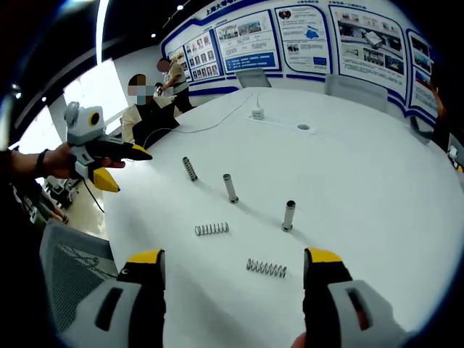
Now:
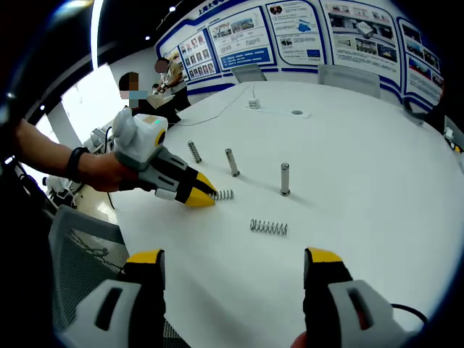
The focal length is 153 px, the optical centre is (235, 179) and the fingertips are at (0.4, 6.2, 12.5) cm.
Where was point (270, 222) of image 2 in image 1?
[268, 263]
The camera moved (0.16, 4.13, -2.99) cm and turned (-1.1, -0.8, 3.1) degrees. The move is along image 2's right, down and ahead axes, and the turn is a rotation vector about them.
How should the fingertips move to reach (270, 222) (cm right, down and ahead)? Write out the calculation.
Match in image 1: (268, 263)
Lens distortion: too large to triangulate
Depth ~ 20.9 cm
Right of the camera ~ 5.0 cm
Down from the camera ~ 6.1 cm
Offset = (right, down, depth) - fingertips = (5.0, 6.1, 20.9) - (0.4, 6.2, 12.5) = (4.6, -0.1, 8.4) cm
Would the fingertips close on that exact spot? no
